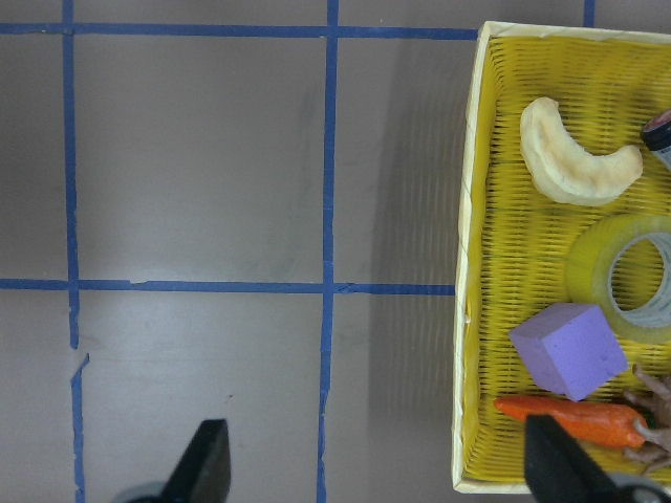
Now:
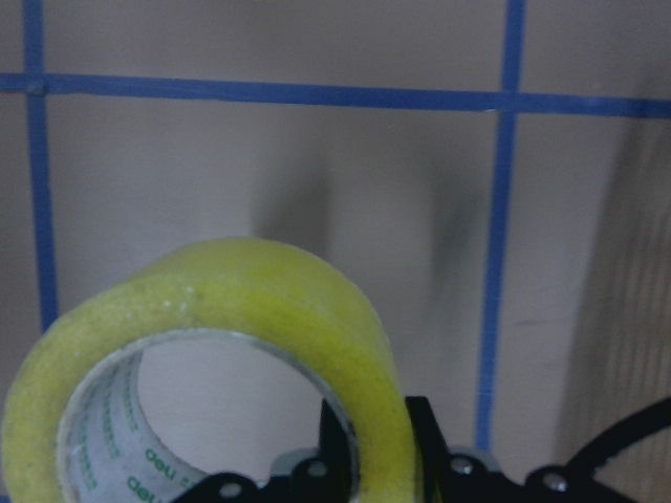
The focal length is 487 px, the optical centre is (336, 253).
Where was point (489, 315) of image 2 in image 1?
[328, 159]
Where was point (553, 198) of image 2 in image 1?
[361, 87]
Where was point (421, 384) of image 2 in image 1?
[289, 204]
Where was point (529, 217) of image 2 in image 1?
[348, 98]
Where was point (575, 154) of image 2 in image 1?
[371, 61]
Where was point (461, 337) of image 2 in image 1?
[313, 173]
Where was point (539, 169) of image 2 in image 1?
[351, 70]
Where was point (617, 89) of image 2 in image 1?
[393, 23]
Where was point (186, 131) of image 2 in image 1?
[150, 52]
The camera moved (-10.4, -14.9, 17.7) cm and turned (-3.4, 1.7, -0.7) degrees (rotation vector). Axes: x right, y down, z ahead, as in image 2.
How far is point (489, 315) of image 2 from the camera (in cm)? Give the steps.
Same point in image 1: (328, 159)
Lens distortion: small
Corrected for the turn = (328, 159) rotated by (3.4, -1.7, 0.7) degrees = (315, 128)
Disparity in y = 128 - 315 = -187 px
Pixels from centre = 128 - 253 = -125 px
Depth = (focal length · move down - pixels from centre · move ahead) / disparity = (487 · (-14.9) - (-125) · 17.7) / (-187) = (-7256.3 - (-2212.5)) / (-187) = -5043.8 / (-187) = 27.0 cm
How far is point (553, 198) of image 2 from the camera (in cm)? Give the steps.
Same point in image 1: (361, 87)
Lens distortion: small
Corrected for the turn = (361, 87) rotated by (3.4, -1.7, 0.7) degrees = (349, 54)
Disparity in x = 349 - 553 = -204 px
Pixels from centre = 349 - 336 = 13 px
Depth = (focal length · move right - pixels from centre · move ahead) / disparity = (487 · (-10.4) - 13 · 17.7) / (-204) = (-5064.8 - 230.1) / (-204) = -5294.9 / (-204) = 26.0 cm
